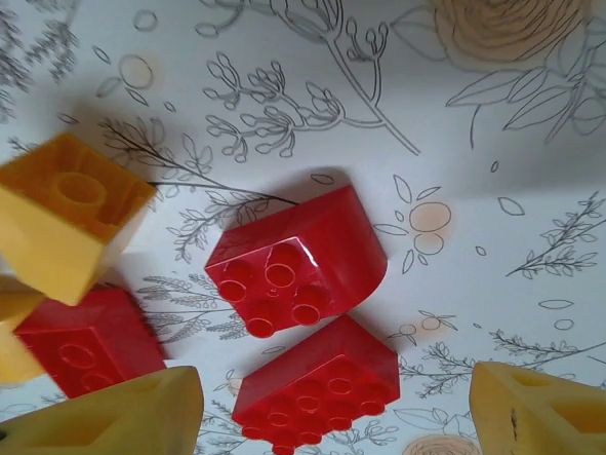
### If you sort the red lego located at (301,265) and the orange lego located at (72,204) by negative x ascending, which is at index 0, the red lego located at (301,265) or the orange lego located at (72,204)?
the red lego

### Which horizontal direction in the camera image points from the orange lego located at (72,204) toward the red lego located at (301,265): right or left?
right

